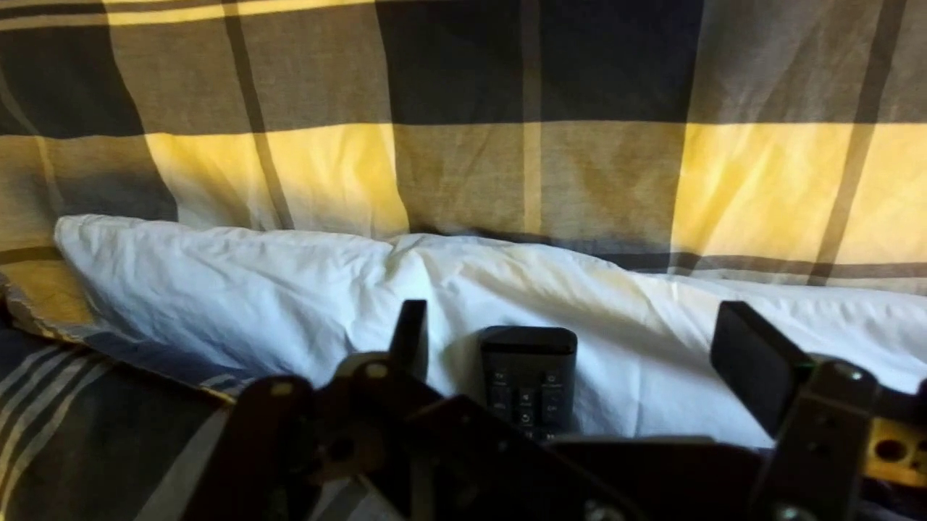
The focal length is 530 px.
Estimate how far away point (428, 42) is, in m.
0.27
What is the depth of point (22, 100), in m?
0.32
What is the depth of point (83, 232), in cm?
29.4
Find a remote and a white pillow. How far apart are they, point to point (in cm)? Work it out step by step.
Remote: at (531, 373), depth ≈ 27.0 cm
White pillow: at (239, 282), depth ≈ 28.7 cm
Gap across the image ≈ 16.2 cm
Depth gap = 28.7 - 27.0 = 1.7 cm
Distance = √(gap across the image² + depth gap²) = √(16.2² + 1.7²) = 16.3 cm
